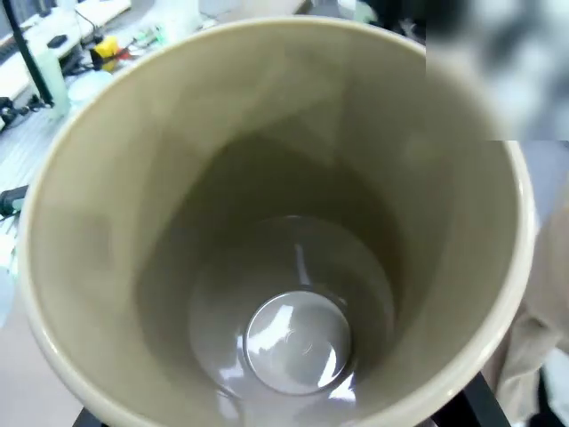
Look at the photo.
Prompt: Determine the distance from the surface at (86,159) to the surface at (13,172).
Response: 68.3 centimetres.

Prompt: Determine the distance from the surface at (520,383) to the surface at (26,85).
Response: 116.5 centimetres.

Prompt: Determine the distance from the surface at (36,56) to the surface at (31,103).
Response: 11.9 centimetres.

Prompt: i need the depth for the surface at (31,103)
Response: 55.4 centimetres.

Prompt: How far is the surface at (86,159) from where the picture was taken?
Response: 9.6 centimetres.

